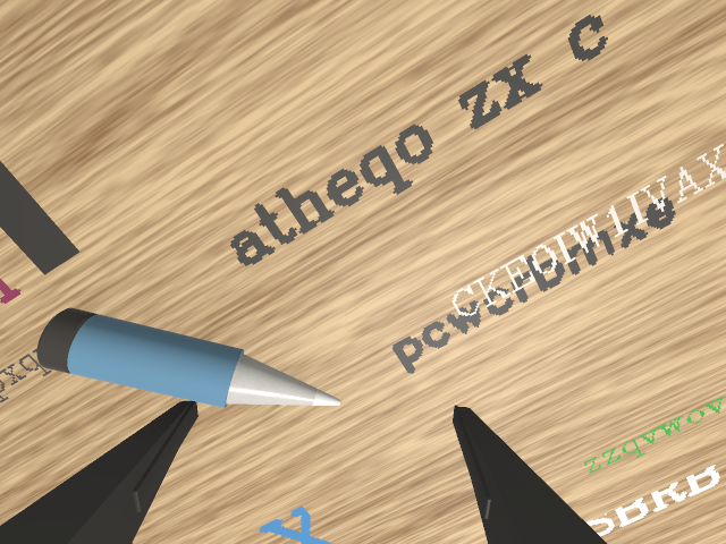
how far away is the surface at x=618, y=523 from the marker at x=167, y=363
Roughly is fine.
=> It comes to 190 millimeters.
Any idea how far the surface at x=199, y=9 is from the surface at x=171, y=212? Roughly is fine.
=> Just about 55 millimeters.
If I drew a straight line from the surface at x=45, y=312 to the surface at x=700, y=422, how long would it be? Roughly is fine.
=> Estimated: 237 millimeters.
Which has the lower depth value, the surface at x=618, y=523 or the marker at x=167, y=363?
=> It looks like the marker at x=167, y=363 is nearer.
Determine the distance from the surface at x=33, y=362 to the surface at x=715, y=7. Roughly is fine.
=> approx 231 millimeters
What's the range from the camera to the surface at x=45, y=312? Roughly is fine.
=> Close to 127 millimeters.
